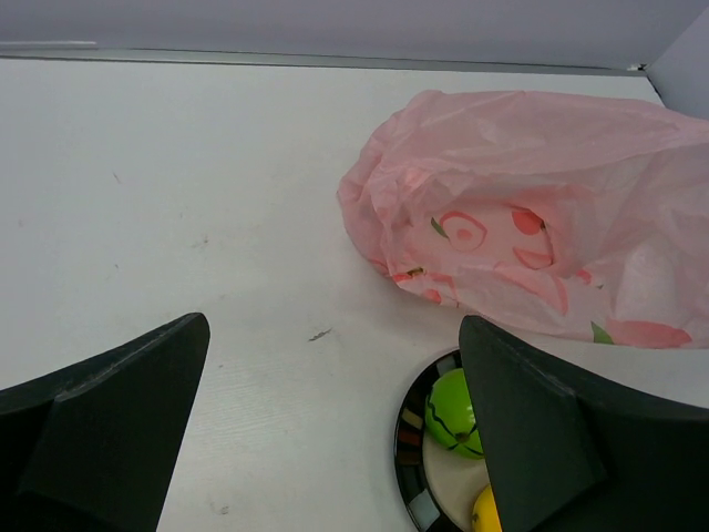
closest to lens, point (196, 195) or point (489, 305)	point (489, 305)
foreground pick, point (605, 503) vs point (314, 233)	point (605, 503)
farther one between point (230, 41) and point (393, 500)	point (230, 41)
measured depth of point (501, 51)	0.726 metres
